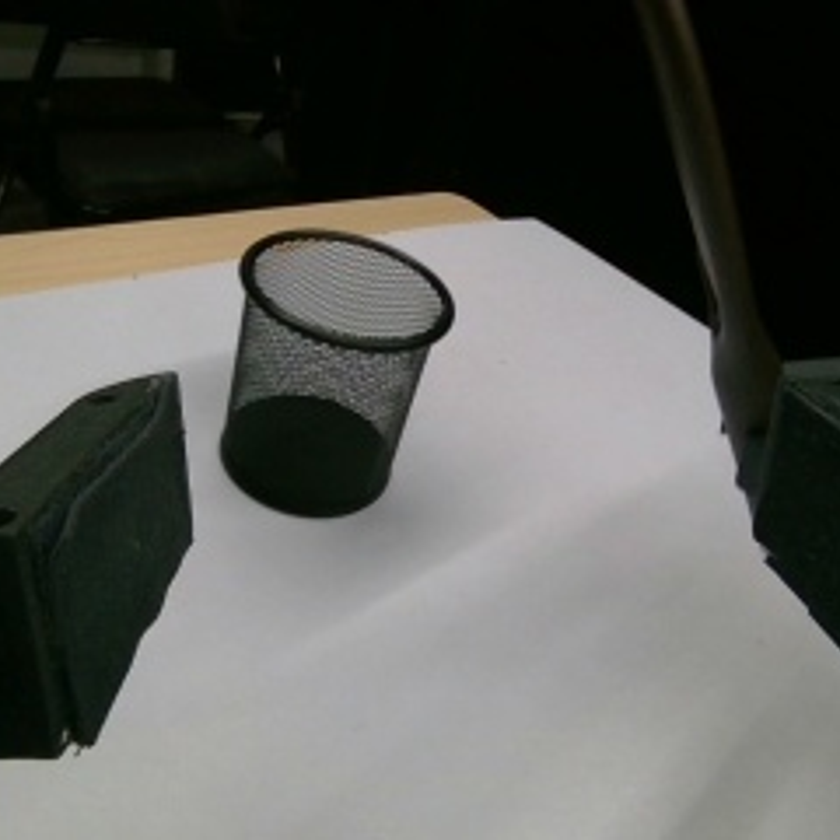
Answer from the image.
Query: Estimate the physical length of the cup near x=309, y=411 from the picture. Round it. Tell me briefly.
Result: close to 13 cm
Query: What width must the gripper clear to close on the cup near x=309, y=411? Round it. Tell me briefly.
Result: It's about 7 cm across.
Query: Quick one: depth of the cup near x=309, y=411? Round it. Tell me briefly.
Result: It's 31 cm away.
